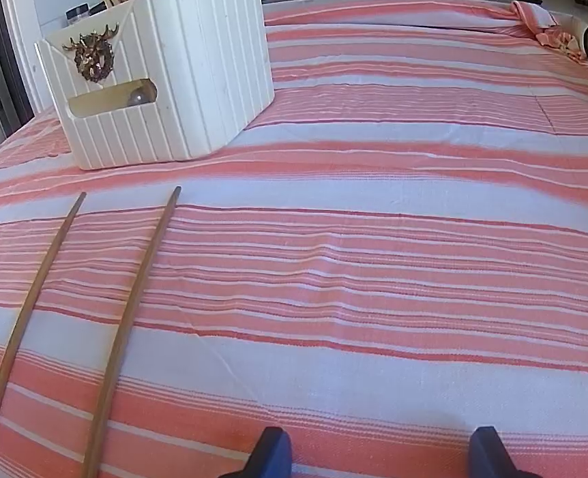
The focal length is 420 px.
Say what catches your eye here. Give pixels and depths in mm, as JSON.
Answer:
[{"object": "sticks", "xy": [119, 344], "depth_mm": 167}]

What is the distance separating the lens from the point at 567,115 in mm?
264

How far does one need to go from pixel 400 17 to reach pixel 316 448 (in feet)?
2.01

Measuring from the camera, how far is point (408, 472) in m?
0.10

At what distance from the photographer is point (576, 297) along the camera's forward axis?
14.0cm

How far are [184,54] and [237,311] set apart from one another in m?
0.18

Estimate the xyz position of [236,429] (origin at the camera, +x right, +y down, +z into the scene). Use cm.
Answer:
(-2.1, 6.1, 12.7)

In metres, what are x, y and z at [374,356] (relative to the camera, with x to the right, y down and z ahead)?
(0.028, 0.041, 0.139)

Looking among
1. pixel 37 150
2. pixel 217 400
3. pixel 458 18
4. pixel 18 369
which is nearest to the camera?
pixel 217 400

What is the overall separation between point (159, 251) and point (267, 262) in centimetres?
6.3

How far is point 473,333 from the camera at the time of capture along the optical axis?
0.452 ft

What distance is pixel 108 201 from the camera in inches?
10.67

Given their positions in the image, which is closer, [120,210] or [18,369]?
[18,369]

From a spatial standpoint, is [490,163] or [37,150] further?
[37,150]

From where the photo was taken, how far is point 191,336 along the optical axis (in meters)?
0.16

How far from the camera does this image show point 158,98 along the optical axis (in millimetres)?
266

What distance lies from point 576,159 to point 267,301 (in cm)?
20.7

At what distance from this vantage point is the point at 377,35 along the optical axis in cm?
53.2
